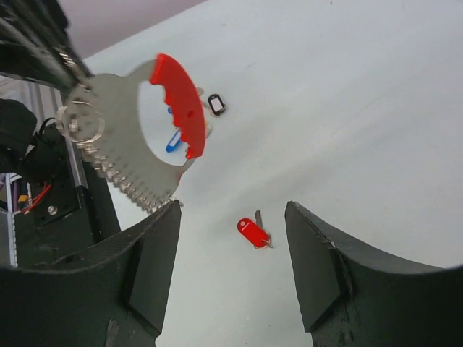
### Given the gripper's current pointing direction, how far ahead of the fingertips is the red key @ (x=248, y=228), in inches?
roughly 4.0in

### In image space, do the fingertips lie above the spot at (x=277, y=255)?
yes

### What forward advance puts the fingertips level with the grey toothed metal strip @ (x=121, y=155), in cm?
roughly 3.6cm

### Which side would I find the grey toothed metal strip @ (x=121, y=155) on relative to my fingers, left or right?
left

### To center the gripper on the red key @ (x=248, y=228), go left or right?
right

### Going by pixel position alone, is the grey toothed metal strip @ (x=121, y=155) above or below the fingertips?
above

